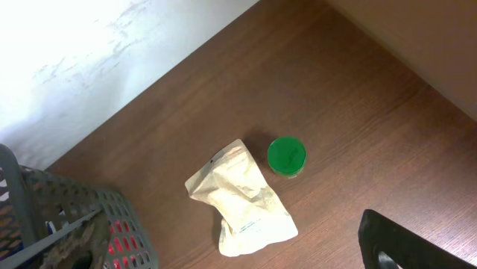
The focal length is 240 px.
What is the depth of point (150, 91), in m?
0.620
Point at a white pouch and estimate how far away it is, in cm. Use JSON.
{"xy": [227, 184], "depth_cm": 47.1}
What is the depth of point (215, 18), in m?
0.581
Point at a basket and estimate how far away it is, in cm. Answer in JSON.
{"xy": [47, 201], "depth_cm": 31.9}
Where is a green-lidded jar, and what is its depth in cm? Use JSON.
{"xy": [287, 152], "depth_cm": 41.6}
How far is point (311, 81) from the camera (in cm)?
52.9
